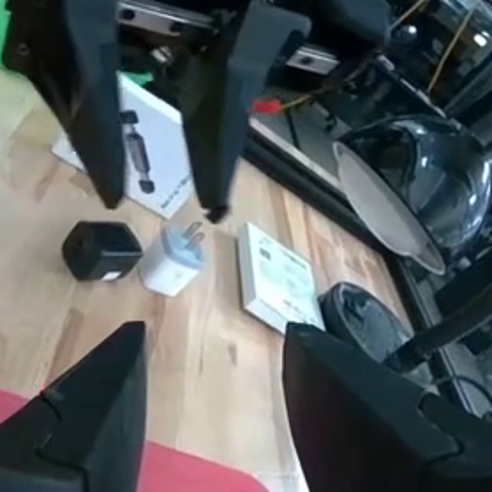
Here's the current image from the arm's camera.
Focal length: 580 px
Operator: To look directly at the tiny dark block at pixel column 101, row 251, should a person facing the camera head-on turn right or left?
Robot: right
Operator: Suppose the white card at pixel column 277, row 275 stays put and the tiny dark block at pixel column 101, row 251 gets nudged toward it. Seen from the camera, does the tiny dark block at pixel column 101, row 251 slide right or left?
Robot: right
